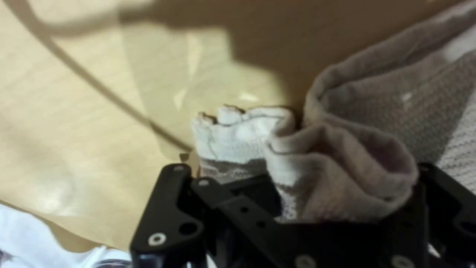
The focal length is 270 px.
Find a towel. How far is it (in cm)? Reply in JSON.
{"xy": [389, 120], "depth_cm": 12.1}
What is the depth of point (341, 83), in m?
0.117
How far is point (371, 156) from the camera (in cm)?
11.9
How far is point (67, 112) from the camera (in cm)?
13.7
